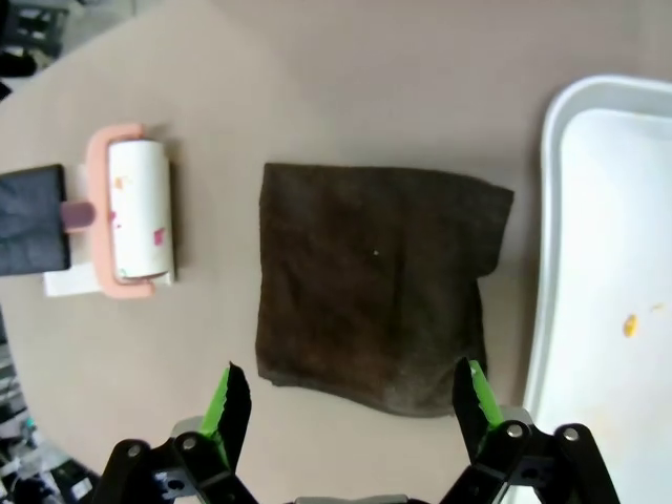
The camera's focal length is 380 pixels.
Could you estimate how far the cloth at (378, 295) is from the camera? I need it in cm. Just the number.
24.6
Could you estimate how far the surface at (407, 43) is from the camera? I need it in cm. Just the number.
22.7
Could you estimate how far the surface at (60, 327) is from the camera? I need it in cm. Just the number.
40.3
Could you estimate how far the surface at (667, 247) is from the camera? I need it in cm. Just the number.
18.6
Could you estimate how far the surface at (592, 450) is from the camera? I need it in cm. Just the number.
7.0
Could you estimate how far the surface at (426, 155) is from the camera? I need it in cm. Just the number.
23.5
